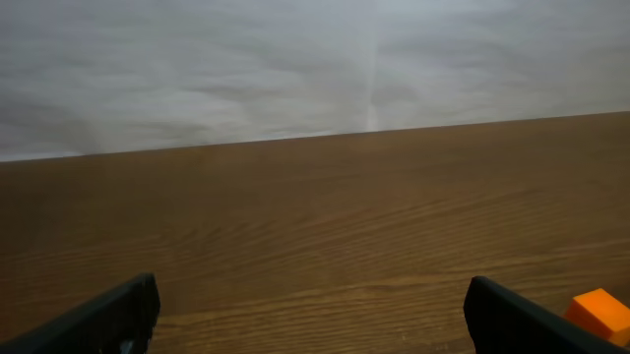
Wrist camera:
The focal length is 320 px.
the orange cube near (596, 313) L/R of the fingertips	right
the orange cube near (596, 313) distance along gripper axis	8.6 cm
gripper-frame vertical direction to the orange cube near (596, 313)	down
